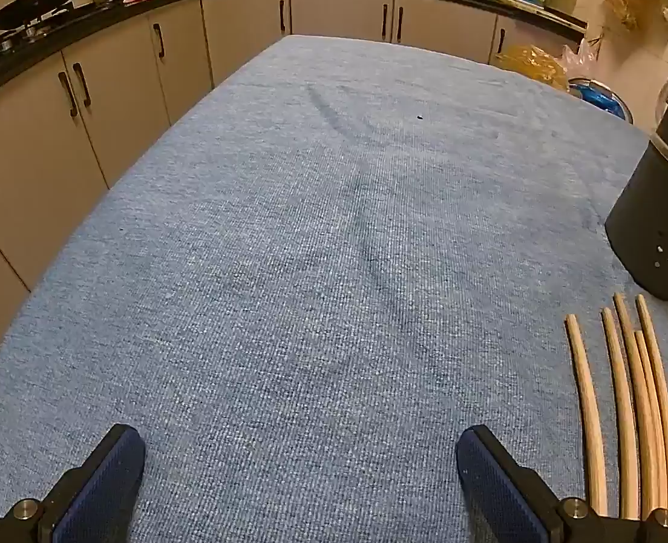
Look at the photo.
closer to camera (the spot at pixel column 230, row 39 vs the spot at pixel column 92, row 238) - the spot at pixel column 92, row 238
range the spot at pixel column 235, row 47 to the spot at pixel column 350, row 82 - 1241mm
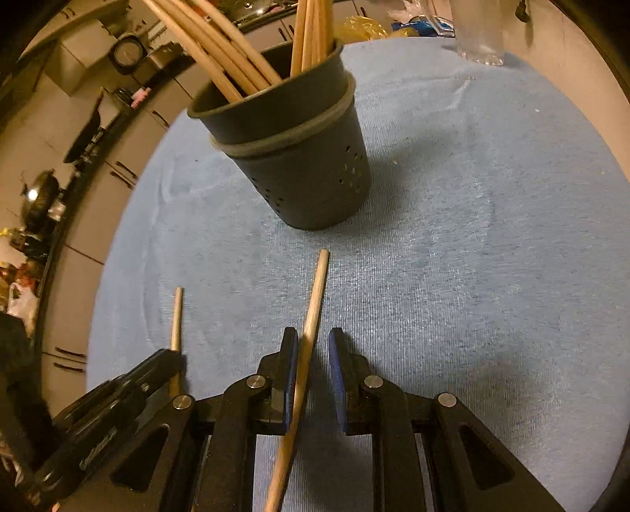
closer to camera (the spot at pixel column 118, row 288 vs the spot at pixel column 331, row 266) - the spot at pixel column 331, row 266
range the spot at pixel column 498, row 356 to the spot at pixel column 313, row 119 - 143mm
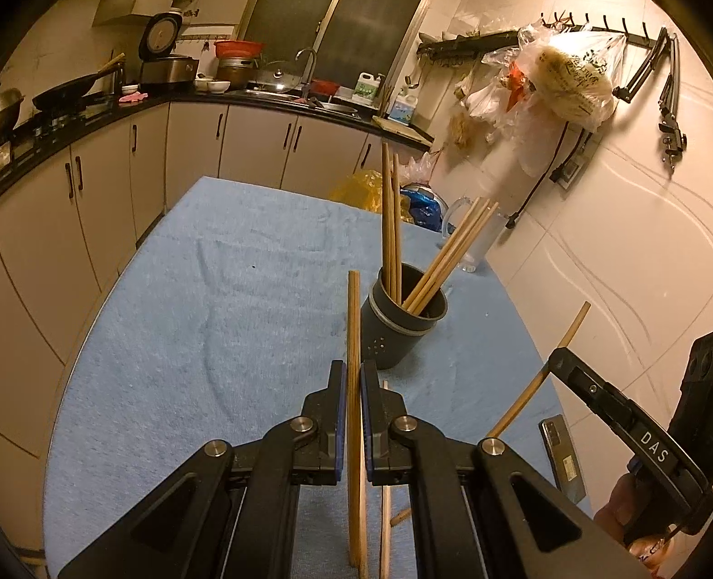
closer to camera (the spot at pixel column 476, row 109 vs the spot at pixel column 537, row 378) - the spot at pixel column 537, row 378
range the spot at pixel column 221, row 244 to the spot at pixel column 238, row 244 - 25mm
